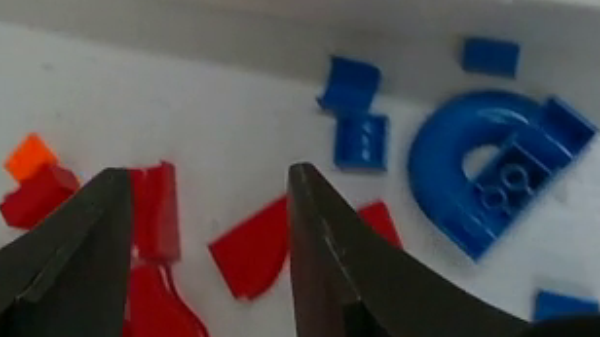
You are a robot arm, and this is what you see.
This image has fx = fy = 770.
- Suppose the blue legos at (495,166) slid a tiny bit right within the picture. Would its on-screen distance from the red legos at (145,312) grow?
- yes
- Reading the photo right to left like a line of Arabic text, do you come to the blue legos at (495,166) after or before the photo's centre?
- before
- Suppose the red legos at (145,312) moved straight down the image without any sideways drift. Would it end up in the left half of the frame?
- yes
